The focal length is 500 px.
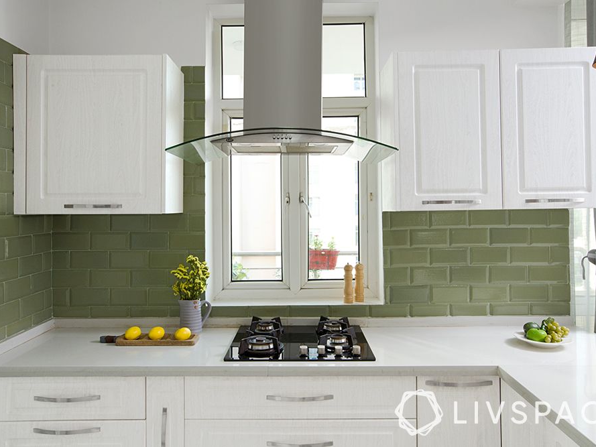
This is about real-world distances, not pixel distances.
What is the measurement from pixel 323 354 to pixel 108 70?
5.15ft

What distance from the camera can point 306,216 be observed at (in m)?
2.83

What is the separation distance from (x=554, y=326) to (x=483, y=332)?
1.13 ft

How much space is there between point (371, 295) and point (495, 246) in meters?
0.71

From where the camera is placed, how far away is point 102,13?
2615 mm

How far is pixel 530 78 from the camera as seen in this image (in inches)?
88.4

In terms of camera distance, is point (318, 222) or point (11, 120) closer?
point (11, 120)

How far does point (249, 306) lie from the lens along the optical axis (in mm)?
2620

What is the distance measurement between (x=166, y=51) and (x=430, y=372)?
79.7 inches

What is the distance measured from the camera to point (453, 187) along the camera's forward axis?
225cm

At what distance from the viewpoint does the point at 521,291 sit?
260 cm

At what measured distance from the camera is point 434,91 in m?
2.25

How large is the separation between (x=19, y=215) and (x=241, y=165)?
1.15m

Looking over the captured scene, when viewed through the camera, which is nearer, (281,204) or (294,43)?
(294,43)

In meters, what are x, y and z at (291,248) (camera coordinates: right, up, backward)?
(-0.03, -0.14, -2.81)

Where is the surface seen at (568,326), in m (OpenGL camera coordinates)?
(1.39, -0.53, -2.55)

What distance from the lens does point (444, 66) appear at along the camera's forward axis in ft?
7.37

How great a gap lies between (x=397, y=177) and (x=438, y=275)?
0.66 m

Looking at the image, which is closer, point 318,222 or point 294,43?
point 294,43

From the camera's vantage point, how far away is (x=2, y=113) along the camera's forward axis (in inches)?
85.0

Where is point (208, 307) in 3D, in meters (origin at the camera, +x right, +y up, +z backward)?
(-0.45, -0.42, -2.51)
